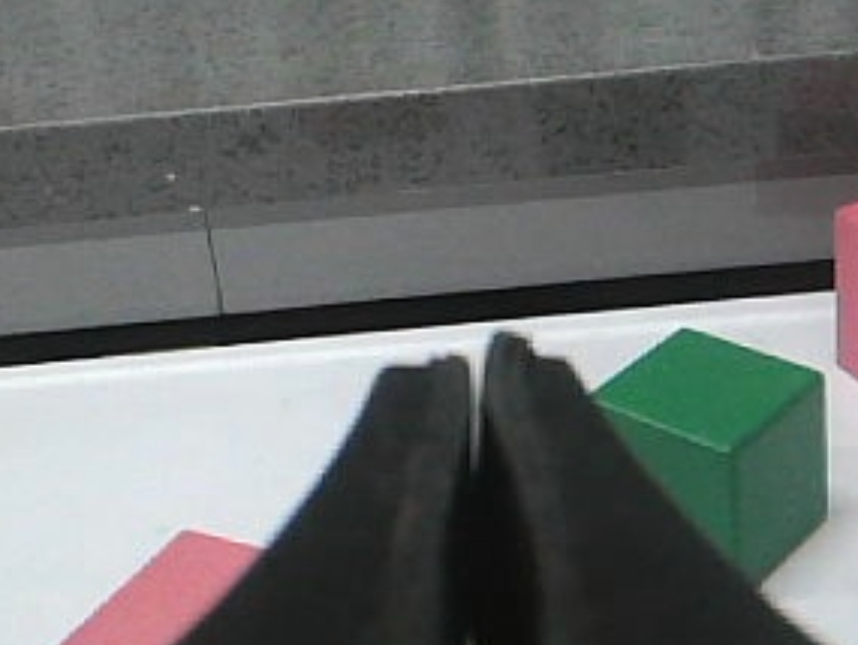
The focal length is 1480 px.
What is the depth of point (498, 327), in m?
0.562
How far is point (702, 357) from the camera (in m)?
0.429
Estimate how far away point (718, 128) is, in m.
0.535
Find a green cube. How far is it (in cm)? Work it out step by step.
Position in the image: (715, 414)
Edge pixels: (660, 344), (824, 521)
Apparent size = sqrt((824 - 660)^2 + (521 - 344)^2) = 241 px
True size ≈ 6.7 cm
Distance = focal length * true size / apparent size = 1480 * 6.7 / 241 = 41.1 cm
